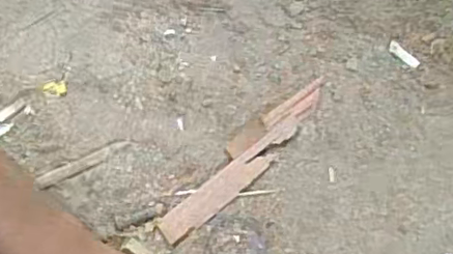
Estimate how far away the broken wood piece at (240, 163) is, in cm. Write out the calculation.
Edges: (322, 82), (164, 241)
Real span ≈ 18.8 cm
Span in the image = √((322 - 164)² + (241 - 82)²) = 224 px
Focal length ≈ 590 px
Depth = focal length · real span / span in the image = 590 · 18.8 / 224 = 49.5 cm
